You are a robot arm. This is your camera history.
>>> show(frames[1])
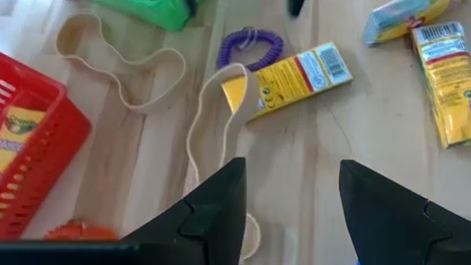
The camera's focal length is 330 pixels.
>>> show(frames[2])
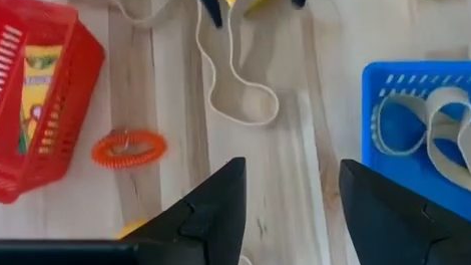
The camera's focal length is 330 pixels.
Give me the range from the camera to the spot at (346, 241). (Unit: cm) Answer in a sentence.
From the lens, the spot at (346, 241) is about 24.1 cm away.

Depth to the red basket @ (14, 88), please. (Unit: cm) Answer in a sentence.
The distance between the lens and the red basket @ (14, 88) is 32.5 cm.

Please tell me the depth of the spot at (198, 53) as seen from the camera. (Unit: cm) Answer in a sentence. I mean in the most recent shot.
Measured from the camera, the spot at (198, 53) is 28.7 cm away.

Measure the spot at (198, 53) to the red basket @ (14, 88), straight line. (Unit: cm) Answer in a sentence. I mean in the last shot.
The segment joining the spot at (198, 53) and the red basket @ (14, 88) has a length of 18.5 cm.

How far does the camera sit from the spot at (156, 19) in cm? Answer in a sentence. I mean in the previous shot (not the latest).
The spot at (156, 19) has a depth from the camera of 28.5 cm.

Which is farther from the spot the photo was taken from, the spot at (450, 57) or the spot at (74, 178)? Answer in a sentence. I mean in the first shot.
Between the spot at (450, 57) and the spot at (74, 178), the object deeper in the scene is the spot at (74, 178).

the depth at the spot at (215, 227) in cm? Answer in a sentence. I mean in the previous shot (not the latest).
The spot at (215, 227) has a depth from the camera of 6.5 cm.

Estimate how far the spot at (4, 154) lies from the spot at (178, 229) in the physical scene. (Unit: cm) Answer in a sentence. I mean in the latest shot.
The 3D distance between the spot at (178, 229) and the spot at (4, 154) comes to 32.6 cm.

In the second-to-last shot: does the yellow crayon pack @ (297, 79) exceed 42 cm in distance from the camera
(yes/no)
no

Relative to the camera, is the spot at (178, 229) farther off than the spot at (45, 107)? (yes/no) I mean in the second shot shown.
no

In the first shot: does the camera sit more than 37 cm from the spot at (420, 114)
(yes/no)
no

